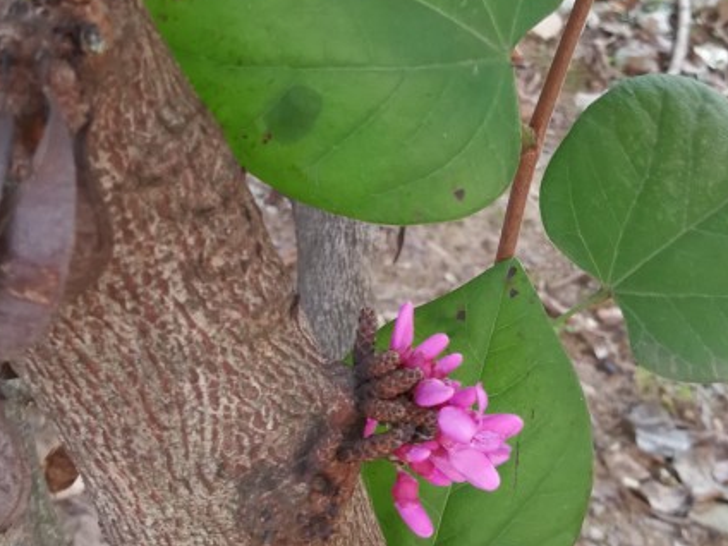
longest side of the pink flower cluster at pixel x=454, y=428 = 1.7 inches.
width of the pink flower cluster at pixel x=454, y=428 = 1.1 inches.
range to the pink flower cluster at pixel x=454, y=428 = 12.4 inches.
